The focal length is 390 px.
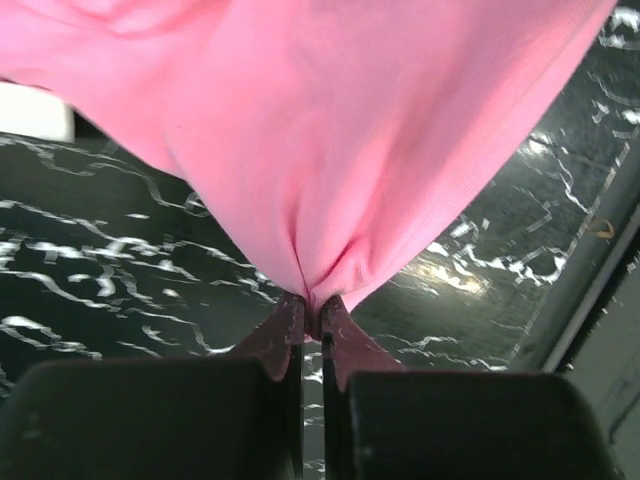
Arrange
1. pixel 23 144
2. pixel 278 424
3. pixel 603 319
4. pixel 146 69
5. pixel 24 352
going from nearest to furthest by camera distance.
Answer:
1. pixel 278 424
2. pixel 146 69
3. pixel 23 144
4. pixel 603 319
5. pixel 24 352

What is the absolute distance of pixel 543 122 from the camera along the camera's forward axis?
0.794 feet

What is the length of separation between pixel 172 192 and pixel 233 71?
10.4cm

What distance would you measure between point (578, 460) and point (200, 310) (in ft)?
0.929

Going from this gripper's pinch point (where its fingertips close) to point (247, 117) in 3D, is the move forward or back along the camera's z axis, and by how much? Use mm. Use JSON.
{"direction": "forward", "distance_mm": 40}

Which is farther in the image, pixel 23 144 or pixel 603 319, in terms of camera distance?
pixel 603 319

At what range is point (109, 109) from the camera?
0.664ft

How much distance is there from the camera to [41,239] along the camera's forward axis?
27.5cm

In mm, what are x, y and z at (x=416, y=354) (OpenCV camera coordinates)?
(72, 84, 294)

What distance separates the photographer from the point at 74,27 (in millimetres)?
205

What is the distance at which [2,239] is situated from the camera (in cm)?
27.5

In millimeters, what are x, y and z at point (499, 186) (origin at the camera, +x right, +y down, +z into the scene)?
(117, -38, 255)

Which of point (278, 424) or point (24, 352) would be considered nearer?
point (278, 424)

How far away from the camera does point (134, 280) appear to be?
0.926 ft

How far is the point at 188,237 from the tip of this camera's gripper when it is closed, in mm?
154

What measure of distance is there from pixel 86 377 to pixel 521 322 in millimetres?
306

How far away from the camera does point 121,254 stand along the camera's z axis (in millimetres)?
276

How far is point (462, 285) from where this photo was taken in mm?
277

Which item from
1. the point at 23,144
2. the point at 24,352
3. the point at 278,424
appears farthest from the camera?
the point at 24,352

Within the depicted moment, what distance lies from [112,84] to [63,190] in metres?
0.101

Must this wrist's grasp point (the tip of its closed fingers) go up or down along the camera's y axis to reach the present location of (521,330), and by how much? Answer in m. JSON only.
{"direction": "down", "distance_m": 0.045}

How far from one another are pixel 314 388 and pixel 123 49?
0.260m

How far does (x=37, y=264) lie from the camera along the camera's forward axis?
0.281 meters

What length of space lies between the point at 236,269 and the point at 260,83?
13.6 cm

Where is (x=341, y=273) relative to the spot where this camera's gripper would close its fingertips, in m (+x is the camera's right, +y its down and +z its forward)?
(0.008, -0.010, -0.024)

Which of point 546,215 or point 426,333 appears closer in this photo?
point 546,215

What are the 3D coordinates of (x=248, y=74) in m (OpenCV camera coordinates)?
(-0.035, -0.082, 0.188)
